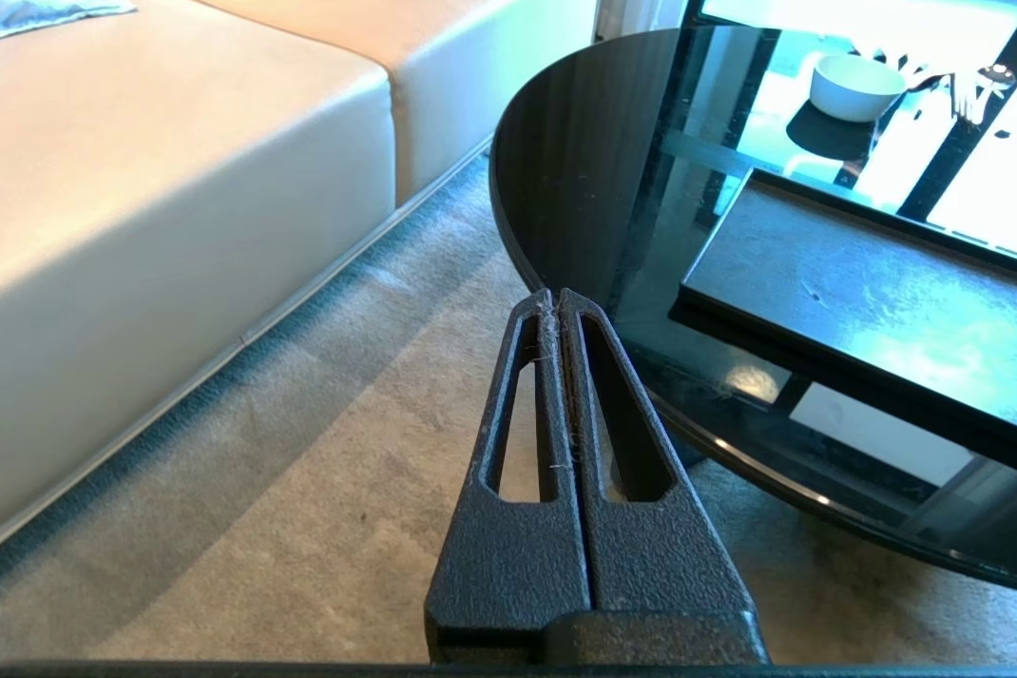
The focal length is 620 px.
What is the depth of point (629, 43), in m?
0.945
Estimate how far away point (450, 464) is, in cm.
95.7
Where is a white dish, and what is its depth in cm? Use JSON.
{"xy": [858, 85], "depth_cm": 85.1}
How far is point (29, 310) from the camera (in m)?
0.587
